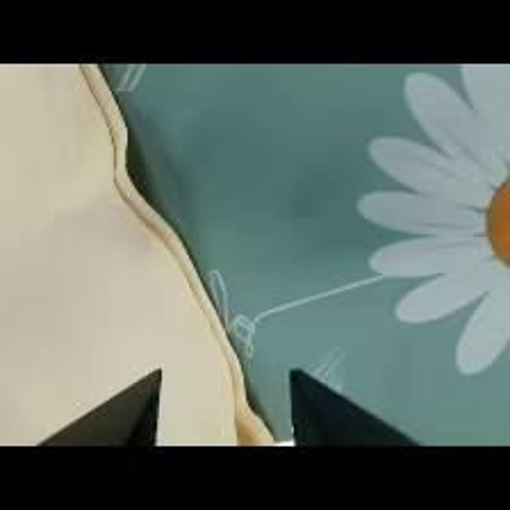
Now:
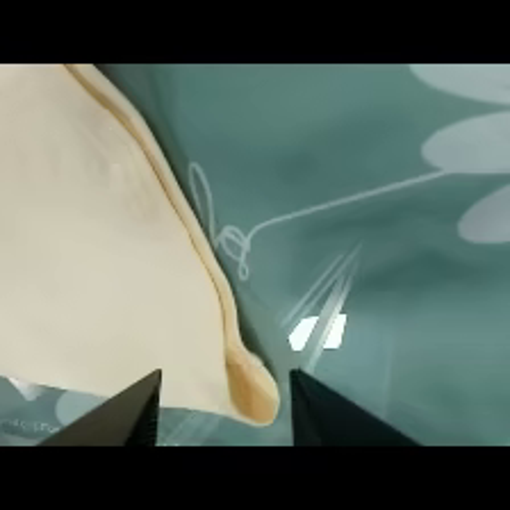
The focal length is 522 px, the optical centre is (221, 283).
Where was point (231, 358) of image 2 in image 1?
[239, 420]
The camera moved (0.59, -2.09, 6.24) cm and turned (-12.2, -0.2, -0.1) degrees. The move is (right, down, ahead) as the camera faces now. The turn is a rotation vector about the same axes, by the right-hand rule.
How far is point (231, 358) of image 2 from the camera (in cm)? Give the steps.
In image 1: (239, 420)
Lens distortion: small
Without the rotation = (239, 420) rotated by (12.2, 0.2, 0.1) degrees = (240, 306)
Shift in y = 306 - 358 = -52 px
Pixels from centre = 306 - 283 = 23 px
Depth = (focal length × move down - pixels from centre × move ahead) / shift = (522 × (-2.09) - 23 × 6.24) / (-52) = (-1090.98 - 143.52) / (-52) = -1234.5 / (-52) = 23.7 cm
